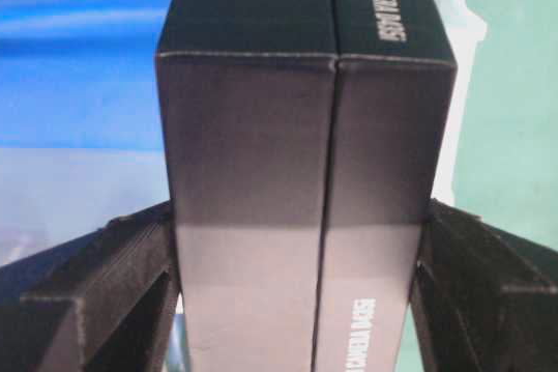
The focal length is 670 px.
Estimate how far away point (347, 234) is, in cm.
13.5
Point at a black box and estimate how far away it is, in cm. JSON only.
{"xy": [306, 67], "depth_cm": 10.7}
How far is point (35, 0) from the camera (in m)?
0.358
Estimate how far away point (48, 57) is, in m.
0.372
